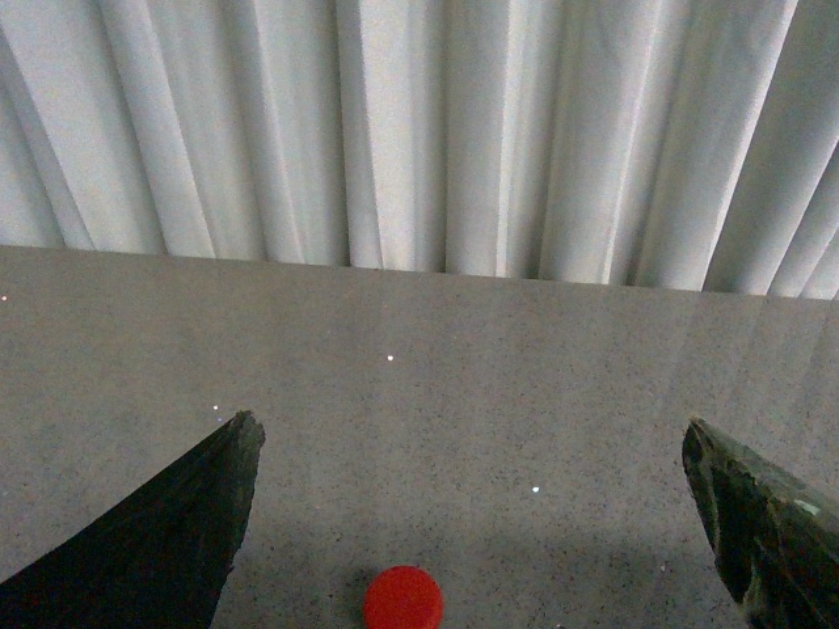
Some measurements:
do i go right to grab the red round cap at <405, 596>? Yes or no?

no

How far must I push the gripper forward so the fingertips line up with the red round cap at <405, 596> in millimeters? Just the number.

75

